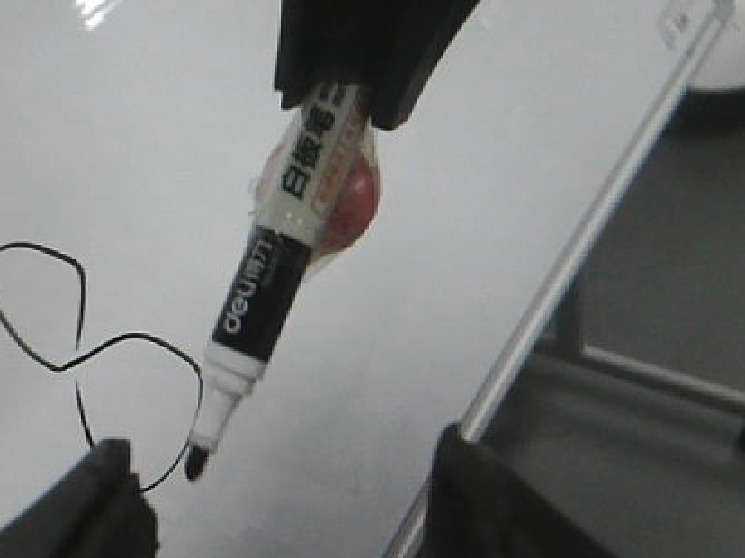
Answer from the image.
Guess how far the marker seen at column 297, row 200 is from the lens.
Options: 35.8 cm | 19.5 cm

19.5 cm

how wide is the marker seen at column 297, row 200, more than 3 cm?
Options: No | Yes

No

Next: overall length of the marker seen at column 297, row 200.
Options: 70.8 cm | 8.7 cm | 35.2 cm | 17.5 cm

8.7 cm

